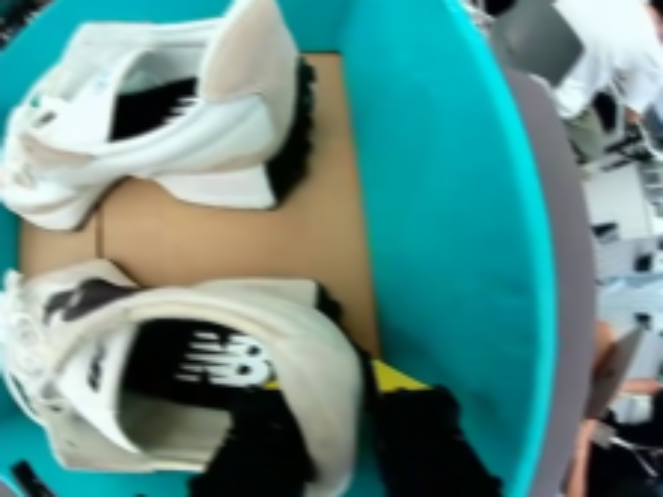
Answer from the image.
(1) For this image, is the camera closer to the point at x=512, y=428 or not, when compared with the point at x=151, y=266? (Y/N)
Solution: Y
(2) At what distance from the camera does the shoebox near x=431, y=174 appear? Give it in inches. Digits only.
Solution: 3.9
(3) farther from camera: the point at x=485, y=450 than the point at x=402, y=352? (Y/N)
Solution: N
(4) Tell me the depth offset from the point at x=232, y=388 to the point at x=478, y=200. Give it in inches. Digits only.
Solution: -2.1
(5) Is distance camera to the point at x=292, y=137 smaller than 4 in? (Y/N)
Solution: N
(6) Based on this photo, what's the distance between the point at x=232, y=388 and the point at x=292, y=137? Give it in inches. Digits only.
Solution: 5.5
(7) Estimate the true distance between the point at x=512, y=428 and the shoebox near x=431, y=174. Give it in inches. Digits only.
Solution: 3.8
